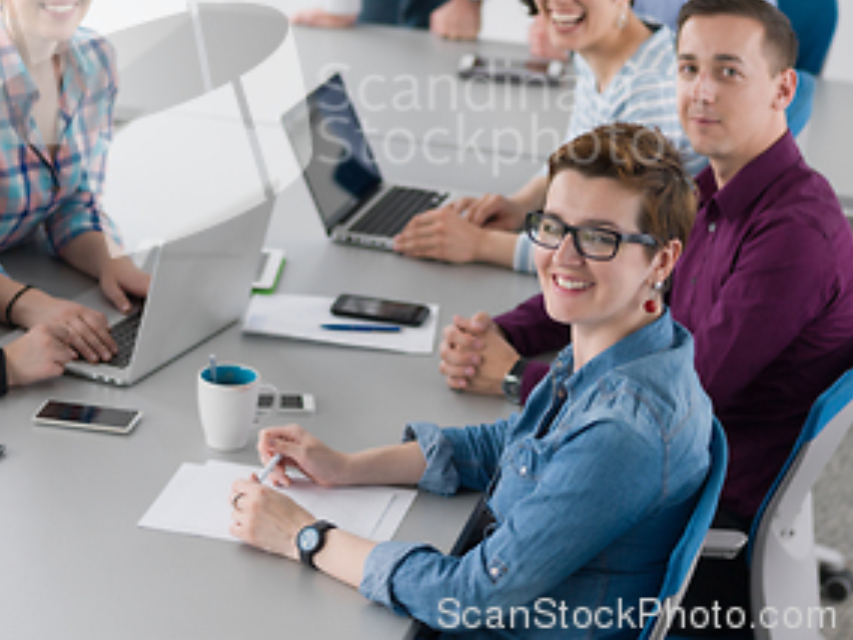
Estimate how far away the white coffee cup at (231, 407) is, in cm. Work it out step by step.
Opposite edges: (227, 363), (227, 452)
Real size ≈ 11.3 cm
Size in pixels = 452 - 363 = 89 px
Focal length ≈ 1670 px
Distance = focal length * real size / size in pixels = 1670 * 11.3 / 89 = 212.0 cm
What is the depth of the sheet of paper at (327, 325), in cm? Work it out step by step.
Opposite edges: (245, 313), (438, 330)
Real size ≈ 29.1 cm
Size in pixels = sqrt((438 - 245)^2 + (330 - 313)^2) = 194 px
Distance = focal length * real size / size in pixels = 1670 * 29.1 / 194 = 250.5 cm
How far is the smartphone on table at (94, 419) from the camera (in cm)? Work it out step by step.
Opposite edges: (36, 410), (138, 423)
Real size ≈ 13.3 cm
Size in pixels = sqrt((138 - 36)^2 + (423 - 410)^2) = 103 px
Distance = focal length * real size / size in pixels = 1670 * 13.3 / 103 = 215.6 cm
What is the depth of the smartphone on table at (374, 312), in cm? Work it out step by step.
Opposite edges: (332, 302), (428, 316)
Real size ≈ 14.9 cm
Size in pixels = sqrt((428 - 332)^2 + (316 - 302)^2) = 97 px
Distance = focal length * real size / size in pixels = 1670 * 14.9 / 97 = 256.5 cm
